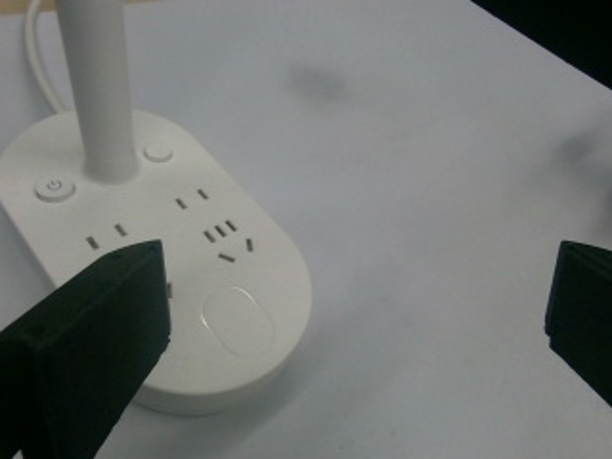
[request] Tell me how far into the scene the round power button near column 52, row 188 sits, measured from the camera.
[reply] Its depth is about 19.3 centimetres.
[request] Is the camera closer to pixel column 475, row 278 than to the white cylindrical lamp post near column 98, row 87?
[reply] No.
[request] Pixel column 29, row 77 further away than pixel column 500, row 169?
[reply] No.
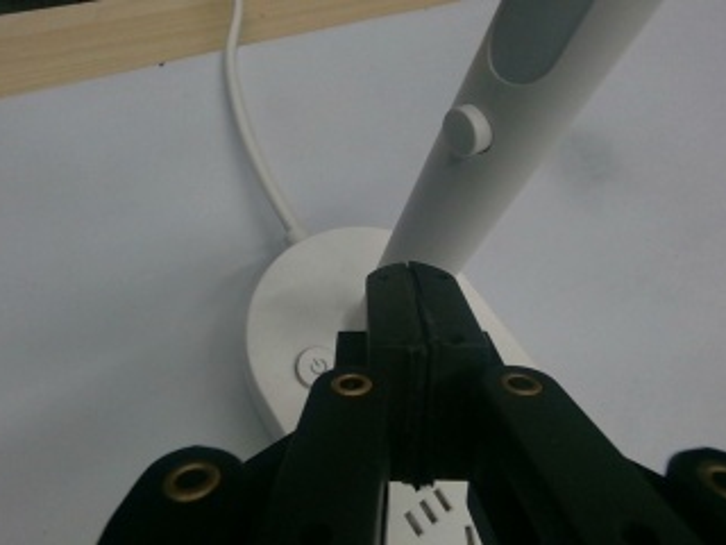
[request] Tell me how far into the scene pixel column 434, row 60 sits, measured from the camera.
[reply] Its depth is about 33.1 centimetres.
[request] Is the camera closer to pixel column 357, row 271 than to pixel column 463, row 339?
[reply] No.
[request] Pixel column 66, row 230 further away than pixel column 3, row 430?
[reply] Yes.
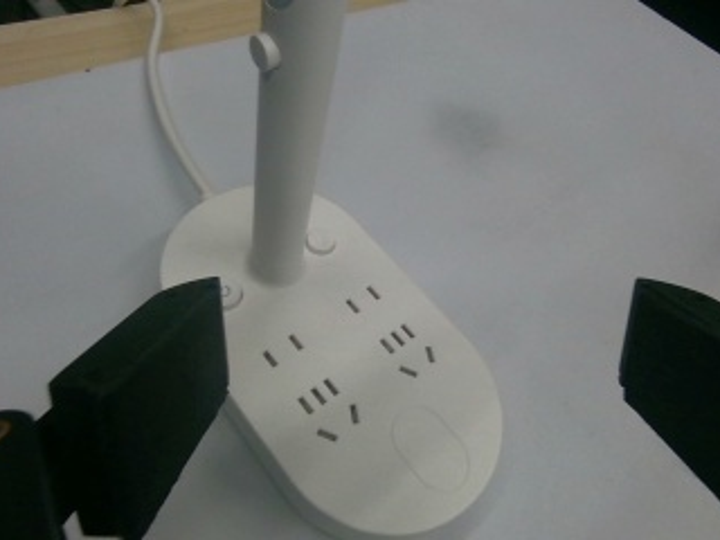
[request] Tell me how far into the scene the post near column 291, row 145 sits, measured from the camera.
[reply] Its depth is about 15.4 centimetres.
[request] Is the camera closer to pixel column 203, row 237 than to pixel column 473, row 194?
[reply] Yes.
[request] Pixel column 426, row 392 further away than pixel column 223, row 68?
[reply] No.
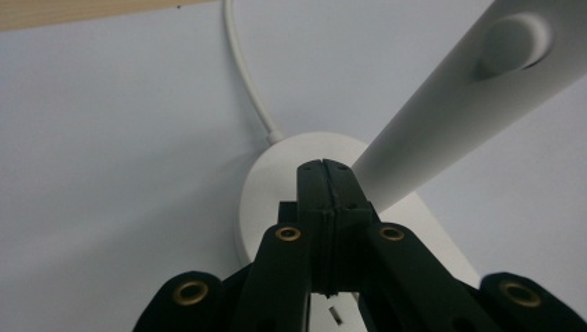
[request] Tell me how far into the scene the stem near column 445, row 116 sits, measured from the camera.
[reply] Its depth is about 7.0 centimetres.
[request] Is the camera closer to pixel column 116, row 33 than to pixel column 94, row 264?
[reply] No.
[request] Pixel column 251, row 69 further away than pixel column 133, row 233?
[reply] Yes.
